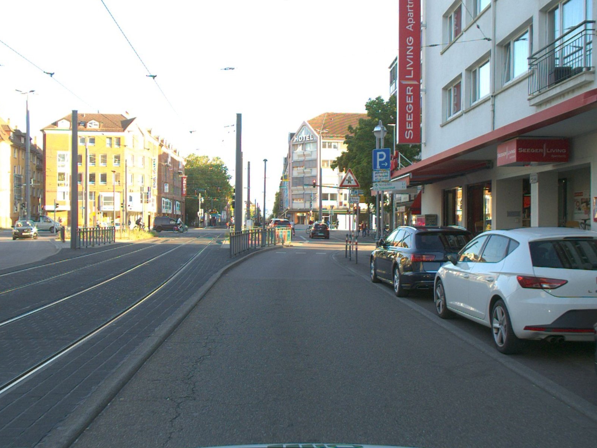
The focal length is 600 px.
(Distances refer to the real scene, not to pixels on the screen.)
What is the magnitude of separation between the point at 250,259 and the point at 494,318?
688 inches

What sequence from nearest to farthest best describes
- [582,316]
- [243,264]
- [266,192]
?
[582,316]
[243,264]
[266,192]

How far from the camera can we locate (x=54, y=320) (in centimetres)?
880

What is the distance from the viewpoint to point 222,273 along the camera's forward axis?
55.2 ft

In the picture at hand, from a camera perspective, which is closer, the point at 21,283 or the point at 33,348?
the point at 33,348

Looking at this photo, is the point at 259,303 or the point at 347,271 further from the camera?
the point at 347,271

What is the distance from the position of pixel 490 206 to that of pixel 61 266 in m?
14.0

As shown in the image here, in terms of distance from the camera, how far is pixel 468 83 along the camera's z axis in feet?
71.8

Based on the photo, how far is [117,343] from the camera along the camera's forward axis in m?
7.18

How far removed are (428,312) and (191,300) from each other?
428 centimetres

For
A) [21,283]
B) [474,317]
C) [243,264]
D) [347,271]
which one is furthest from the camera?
[243,264]

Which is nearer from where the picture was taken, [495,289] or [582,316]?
[582,316]

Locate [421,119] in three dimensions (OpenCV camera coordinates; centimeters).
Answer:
(555, -452, 2737)

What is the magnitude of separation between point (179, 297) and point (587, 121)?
8.65 meters

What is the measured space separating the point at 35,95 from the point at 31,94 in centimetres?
49

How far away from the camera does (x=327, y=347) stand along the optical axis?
7506 millimetres

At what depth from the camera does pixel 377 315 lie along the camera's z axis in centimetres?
1025

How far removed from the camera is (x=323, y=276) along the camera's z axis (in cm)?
1750

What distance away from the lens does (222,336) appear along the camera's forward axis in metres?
8.13

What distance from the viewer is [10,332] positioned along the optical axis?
26.0 feet

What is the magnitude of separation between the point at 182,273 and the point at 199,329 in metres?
8.18

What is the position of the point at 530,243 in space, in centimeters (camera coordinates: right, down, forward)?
(271, 21, 710)

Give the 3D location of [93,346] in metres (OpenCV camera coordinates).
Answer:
(-2.41, 1.37, 7.04)
